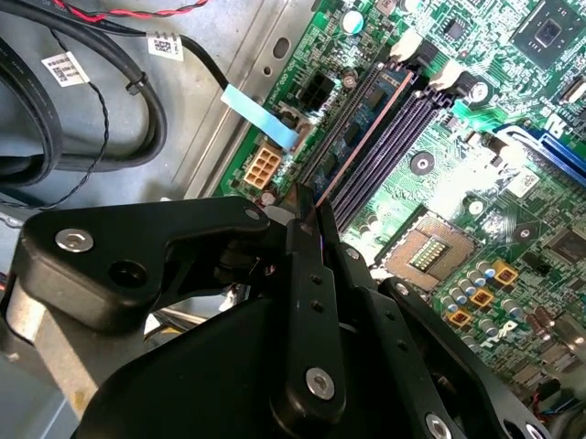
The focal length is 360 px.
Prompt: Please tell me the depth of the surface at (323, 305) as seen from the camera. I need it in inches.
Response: around 3.2 inches

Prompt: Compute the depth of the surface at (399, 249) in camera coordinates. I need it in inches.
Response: around 7.9 inches

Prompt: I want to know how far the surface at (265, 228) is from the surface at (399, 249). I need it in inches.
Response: around 4.4 inches

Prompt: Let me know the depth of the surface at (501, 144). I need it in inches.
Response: around 6.6 inches

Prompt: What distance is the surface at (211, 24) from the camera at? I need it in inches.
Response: around 6.4 inches

